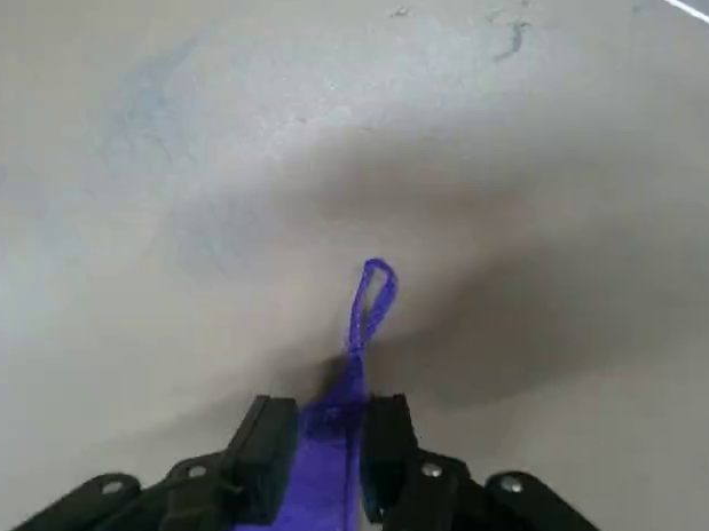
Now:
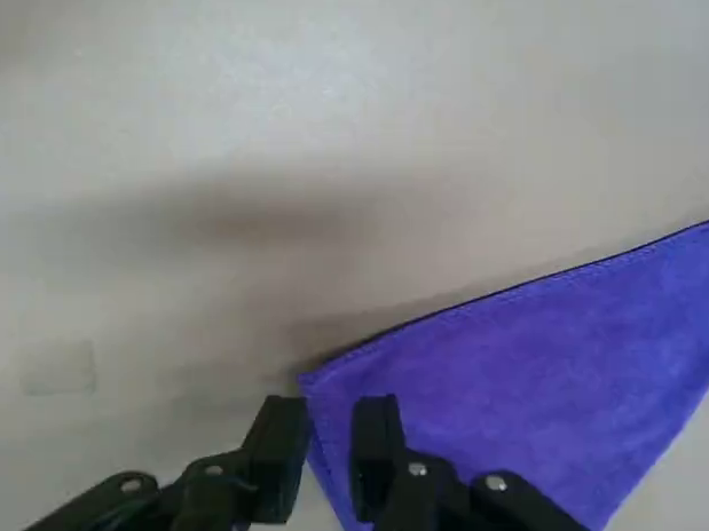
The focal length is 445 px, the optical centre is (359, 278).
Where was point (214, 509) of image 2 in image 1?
on the gripper
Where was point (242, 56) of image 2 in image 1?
out of view
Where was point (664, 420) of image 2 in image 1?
out of view
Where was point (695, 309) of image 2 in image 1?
out of view
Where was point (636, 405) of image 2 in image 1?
out of view
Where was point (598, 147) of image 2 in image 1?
[114, 434]
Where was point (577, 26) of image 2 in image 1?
[43, 341]
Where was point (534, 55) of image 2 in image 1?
[16, 371]
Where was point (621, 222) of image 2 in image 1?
hidden
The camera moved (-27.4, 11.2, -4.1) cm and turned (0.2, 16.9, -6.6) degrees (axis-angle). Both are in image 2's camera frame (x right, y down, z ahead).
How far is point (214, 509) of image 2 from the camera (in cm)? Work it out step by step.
In image 1: it moves with the camera, so can't triangulate
Estimated depth ≈ 8.6 cm
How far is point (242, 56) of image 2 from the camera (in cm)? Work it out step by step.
In image 1: out of view, so can't triangulate
Estimated depth ≈ 16.4 cm
